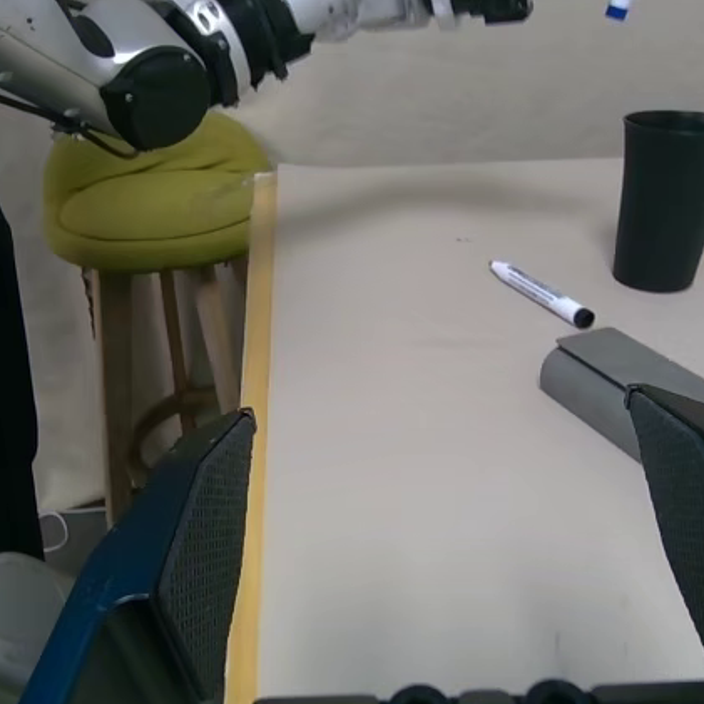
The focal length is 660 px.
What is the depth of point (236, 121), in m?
1.041
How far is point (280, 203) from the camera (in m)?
0.675
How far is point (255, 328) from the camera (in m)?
0.452
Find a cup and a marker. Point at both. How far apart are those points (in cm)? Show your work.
Cup: pixel (678, 153), depth ~ 43.2 cm
Marker: pixel (566, 308), depth ~ 45.2 cm
Offset across the image ~ 12.3 cm
Depth offset = 45.2 - 43.2 = 2.0 cm
Straight-line distance = sqrt(offset across the image**2 + depth offset**2) = sqrt(12.3**2 + 2.0**2) = 12.5 cm
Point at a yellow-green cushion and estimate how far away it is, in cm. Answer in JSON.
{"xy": [169, 208], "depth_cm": 85.7}
